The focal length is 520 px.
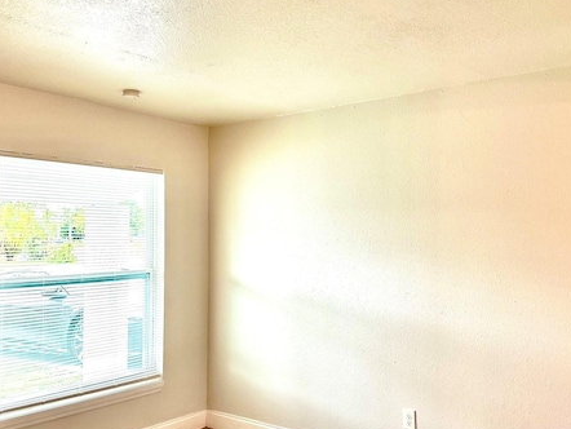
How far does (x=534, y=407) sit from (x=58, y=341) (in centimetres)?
287

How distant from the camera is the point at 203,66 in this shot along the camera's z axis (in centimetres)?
284

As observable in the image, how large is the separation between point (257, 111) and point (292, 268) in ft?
3.89

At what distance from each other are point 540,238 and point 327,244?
1.39 meters

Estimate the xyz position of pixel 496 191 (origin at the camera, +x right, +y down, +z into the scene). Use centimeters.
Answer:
(122, -13, 302)

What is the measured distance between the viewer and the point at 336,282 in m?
3.66

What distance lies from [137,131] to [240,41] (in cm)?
166

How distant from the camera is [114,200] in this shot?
12.3ft

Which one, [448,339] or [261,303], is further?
[261,303]

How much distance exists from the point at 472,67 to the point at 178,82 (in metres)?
1.68

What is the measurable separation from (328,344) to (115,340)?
151 cm

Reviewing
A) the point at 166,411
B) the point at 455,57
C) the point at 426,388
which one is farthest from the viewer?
the point at 166,411

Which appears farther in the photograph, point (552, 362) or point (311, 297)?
point (311, 297)

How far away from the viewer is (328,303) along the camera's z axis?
3693 millimetres

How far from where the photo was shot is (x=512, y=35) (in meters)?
2.42

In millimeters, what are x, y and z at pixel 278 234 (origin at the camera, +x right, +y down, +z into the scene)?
(-53, 151, 3978)

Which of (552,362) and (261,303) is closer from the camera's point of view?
(552,362)

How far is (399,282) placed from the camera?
3.37 m

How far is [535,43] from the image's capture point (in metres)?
2.50

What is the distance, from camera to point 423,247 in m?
3.28

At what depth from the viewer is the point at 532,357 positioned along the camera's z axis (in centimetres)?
287

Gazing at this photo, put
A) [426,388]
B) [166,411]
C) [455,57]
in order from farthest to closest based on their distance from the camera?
[166,411] > [426,388] > [455,57]

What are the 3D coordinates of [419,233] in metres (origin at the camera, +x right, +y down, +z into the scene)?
(0.84, 0.12, 3.30)
